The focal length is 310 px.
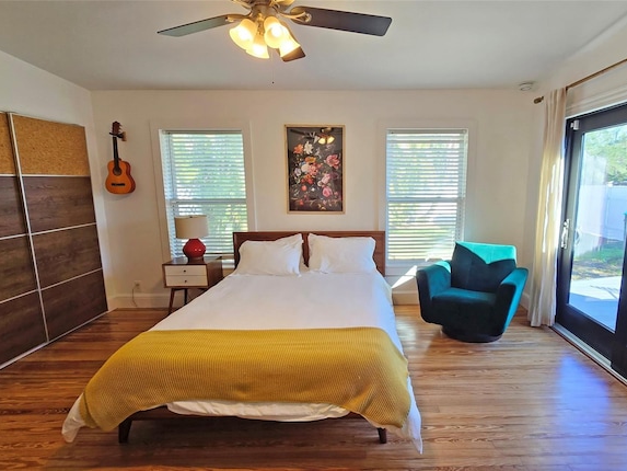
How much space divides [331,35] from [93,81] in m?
2.53

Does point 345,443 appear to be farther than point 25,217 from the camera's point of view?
No

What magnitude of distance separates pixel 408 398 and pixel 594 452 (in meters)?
1.07

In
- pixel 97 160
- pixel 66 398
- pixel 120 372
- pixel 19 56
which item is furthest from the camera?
pixel 97 160

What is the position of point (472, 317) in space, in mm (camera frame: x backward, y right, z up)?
(-2635, 1384, -708)

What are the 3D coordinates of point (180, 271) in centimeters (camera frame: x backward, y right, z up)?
(-335, -140, -37)

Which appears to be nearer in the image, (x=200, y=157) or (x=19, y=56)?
(x=19, y=56)

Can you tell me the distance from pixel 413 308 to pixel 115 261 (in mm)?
3566

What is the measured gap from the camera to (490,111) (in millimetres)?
3353

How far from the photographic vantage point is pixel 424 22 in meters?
2.04

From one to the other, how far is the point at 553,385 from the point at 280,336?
1.99m

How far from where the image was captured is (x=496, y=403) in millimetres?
1989

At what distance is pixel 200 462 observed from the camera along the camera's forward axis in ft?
5.56

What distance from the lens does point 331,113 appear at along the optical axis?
346 centimetres

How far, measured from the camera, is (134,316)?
3657mm

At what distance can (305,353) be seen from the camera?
5.38 ft

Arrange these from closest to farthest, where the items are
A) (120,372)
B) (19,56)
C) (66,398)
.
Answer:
1. (120,372)
2. (66,398)
3. (19,56)

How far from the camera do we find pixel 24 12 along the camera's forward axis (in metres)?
2.04

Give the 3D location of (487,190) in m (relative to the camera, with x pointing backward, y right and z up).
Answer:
(-3.48, 2.01, 0.52)

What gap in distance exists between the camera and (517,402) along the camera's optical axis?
1.99 m

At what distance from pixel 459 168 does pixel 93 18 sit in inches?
136

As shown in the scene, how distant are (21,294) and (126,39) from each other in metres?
2.29

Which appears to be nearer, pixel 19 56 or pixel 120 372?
pixel 120 372
